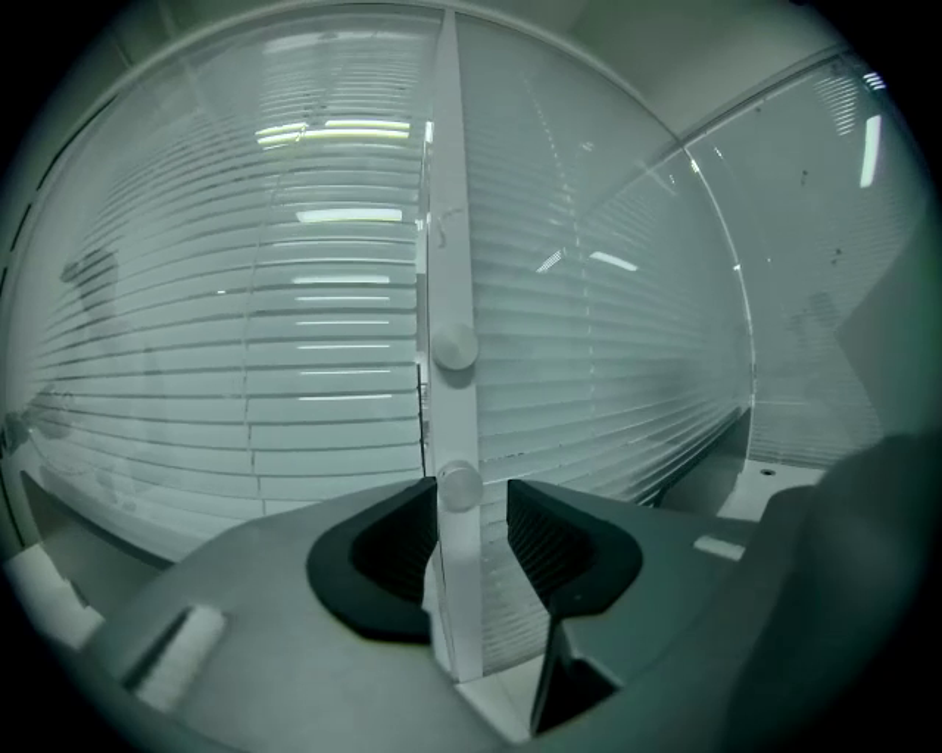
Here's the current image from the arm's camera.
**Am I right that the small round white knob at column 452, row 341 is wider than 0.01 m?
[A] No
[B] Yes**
[B]

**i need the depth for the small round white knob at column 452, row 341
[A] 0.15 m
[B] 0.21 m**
[A]

